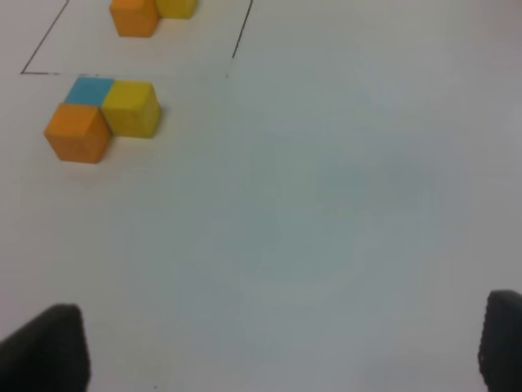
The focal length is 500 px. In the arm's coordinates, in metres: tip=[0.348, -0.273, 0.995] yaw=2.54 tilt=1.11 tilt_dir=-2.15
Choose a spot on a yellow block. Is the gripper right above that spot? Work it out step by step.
Yellow block: at (131, 109)
Where the gripper would land: below the picture
Error right in the picture ≈ -0.120 m
Error up in the picture ≈ 0.312 m
Picture right, in the arm's axes = (cos(yaw), sin(yaw)) = (cos(2.54), sin(2.54)) = (-0.824, 0.566)
Picture up, in the arm's axes = (-sin(yaw), cos(yaw)) = (-0.566, -0.824)
Move = error right × picture right + error up × picture up = -0.120 × (-0.824, 0.566) + 0.312 × (-0.566, -0.824) = (-0.078, -0.325) m
Goal = tip + move = (0.348, -0.273) + (-0.078, -0.325) = (0.270, -0.598) m
Distance to move = √((-0.078)² + (-0.325)²) = 0.334 m
Lined up (within 0.02 m)? 0.334 ≥ 0.02, so no
